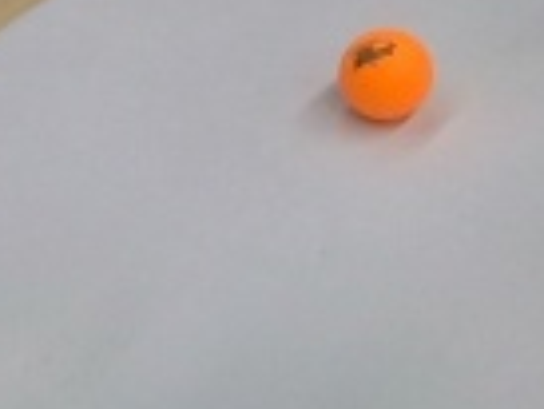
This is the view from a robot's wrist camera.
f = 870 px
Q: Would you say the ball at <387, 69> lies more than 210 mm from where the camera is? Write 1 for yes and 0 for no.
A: 1
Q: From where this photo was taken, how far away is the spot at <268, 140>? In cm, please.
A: 40.9 cm
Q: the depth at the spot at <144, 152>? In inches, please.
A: 16.0 in
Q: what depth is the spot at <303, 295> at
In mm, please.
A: 347 mm
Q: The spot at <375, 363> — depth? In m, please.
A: 0.326 m
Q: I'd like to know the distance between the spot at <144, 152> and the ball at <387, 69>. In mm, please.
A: 115 mm
